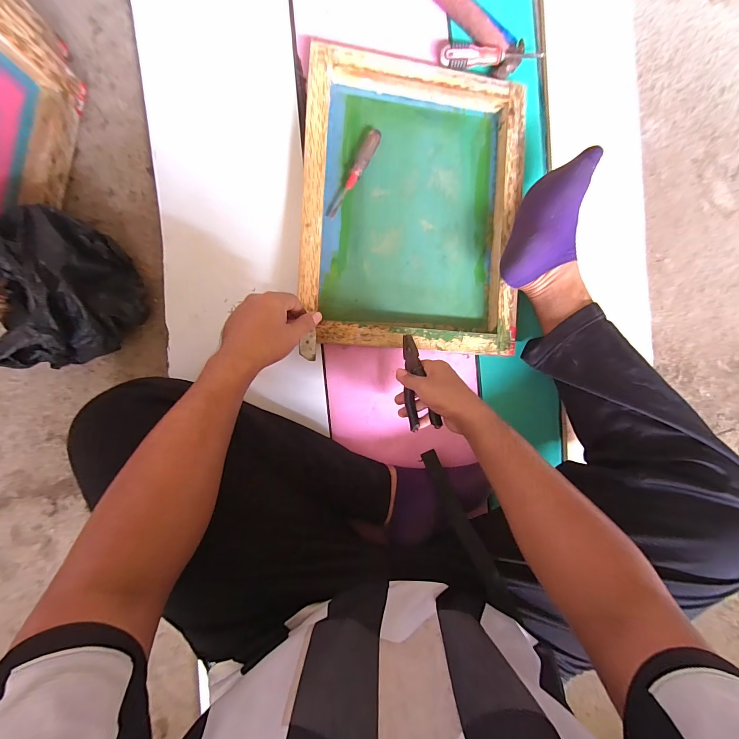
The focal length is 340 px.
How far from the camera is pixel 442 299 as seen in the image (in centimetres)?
59.4

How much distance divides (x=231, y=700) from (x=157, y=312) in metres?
0.493

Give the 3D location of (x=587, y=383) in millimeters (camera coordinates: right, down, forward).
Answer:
(320, 21, 498)

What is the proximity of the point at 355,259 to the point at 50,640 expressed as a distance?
54.4 cm

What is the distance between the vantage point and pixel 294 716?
0.239 m

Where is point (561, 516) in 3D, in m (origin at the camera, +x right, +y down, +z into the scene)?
(0.192, 0.147, 0.340)

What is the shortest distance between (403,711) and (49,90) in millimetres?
822

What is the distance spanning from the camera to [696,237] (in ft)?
2.286

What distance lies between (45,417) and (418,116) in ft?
2.518

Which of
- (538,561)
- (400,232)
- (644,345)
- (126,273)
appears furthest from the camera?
(644,345)

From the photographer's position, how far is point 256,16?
0.541 metres

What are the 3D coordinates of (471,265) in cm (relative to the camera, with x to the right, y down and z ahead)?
(18.3, -18.7, 60.6)

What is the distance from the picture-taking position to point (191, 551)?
0.327 meters

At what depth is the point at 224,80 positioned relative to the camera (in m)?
0.542

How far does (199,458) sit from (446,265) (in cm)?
48.4

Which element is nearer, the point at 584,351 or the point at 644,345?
the point at 584,351

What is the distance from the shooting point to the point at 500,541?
17.98 inches

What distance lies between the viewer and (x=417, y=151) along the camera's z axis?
588mm

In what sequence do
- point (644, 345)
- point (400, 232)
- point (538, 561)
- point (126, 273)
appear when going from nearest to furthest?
point (538, 561)
point (126, 273)
point (400, 232)
point (644, 345)

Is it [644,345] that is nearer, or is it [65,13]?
[65,13]

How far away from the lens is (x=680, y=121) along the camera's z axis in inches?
26.49

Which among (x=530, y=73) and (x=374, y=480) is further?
(x=530, y=73)

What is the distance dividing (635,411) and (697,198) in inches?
21.65
